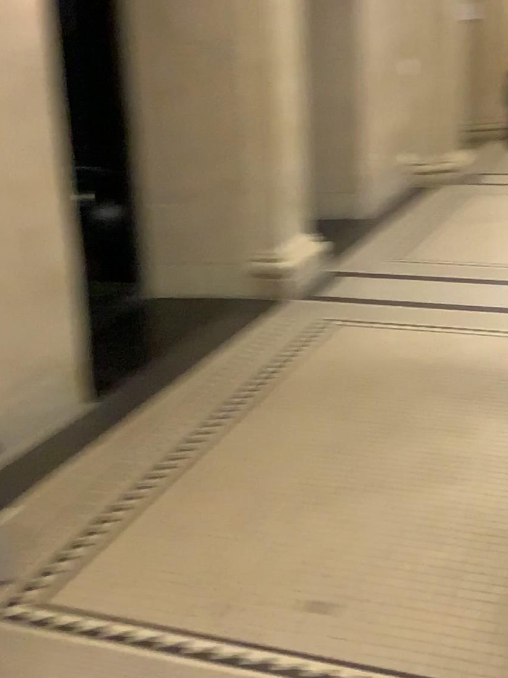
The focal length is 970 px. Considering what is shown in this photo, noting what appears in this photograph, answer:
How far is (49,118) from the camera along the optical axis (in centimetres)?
365

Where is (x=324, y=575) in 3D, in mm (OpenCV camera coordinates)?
(204, 674, 2794)

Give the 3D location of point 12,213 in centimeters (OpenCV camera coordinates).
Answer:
(-89, -47, 364)

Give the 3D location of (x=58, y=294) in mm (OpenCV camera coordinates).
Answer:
(-761, -174, 3818)

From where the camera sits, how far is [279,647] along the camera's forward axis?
246cm

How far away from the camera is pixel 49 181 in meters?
3.69

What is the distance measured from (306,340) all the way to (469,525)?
6.54 ft

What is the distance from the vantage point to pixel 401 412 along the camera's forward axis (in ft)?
12.9

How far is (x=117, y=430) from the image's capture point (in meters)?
3.89

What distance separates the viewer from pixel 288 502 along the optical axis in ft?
10.7

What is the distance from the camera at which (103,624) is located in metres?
2.61

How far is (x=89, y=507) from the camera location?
3.29 meters

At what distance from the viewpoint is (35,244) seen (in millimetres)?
3709

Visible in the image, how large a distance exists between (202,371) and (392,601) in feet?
6.70
